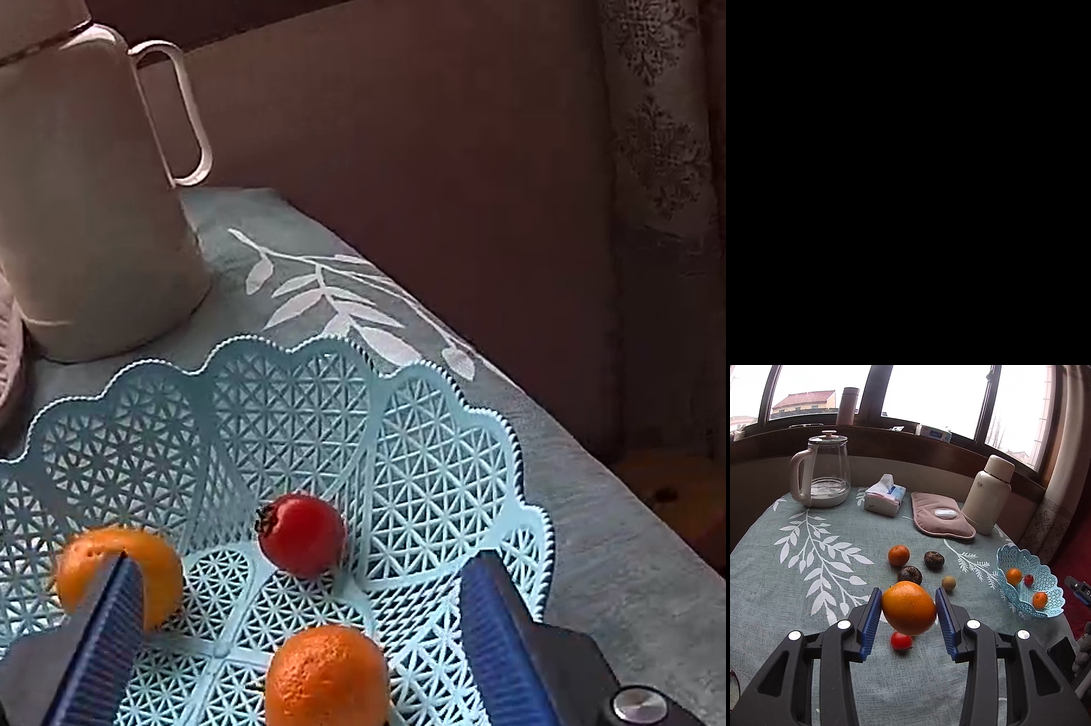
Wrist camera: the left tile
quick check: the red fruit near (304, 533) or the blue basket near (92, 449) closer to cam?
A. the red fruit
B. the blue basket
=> A
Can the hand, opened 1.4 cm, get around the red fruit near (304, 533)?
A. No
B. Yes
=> A
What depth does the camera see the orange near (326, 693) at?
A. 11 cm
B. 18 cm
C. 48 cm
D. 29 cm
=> B
